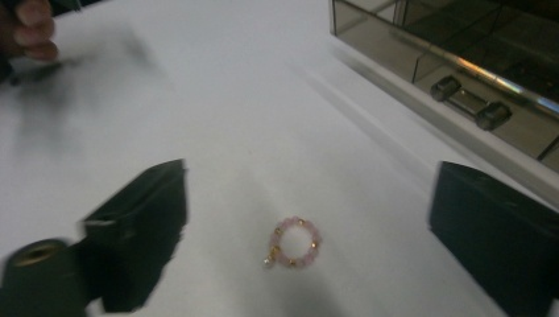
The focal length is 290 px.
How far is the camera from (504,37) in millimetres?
176

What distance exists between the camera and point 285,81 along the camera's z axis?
238 mm

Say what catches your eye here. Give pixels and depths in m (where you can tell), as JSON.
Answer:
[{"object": "small bead ring", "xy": [294, 243]}, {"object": "desk", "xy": [252, 99], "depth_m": 0.230}]

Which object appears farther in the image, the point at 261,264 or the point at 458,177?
the point at 261,264

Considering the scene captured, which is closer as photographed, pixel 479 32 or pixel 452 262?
pixel 452 262

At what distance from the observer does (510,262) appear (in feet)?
0.210

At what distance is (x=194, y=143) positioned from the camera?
20.9 cm

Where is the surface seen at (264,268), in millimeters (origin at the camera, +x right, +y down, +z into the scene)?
(-8, 57, 147)

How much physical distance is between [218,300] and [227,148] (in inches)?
3.86

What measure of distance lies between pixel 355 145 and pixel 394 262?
0.249 feet

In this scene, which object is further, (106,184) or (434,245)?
(106,184)

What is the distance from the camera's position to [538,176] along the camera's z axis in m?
0.156

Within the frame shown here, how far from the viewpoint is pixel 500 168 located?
163mm

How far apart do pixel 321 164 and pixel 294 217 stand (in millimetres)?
39

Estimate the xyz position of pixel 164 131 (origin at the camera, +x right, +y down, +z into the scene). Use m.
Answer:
(-0.089, -0.021, 0.222)

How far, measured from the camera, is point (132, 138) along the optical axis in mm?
223

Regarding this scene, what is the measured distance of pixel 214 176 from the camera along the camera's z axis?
0.188 m

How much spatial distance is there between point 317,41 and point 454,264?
213 millimetres
